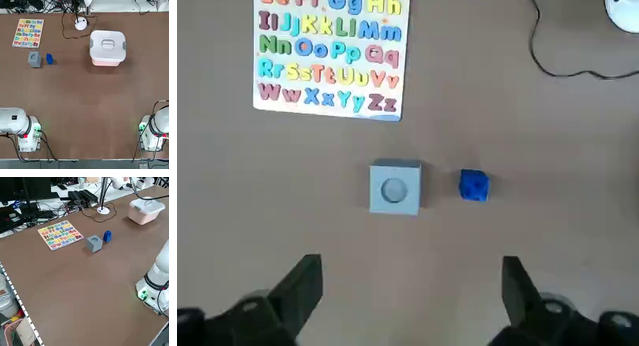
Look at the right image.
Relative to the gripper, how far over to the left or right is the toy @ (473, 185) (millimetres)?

right: 81 millimetres

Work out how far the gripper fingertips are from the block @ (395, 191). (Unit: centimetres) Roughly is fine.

about 43 centimetres

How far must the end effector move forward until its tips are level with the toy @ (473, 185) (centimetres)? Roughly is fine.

about 41 centimetres

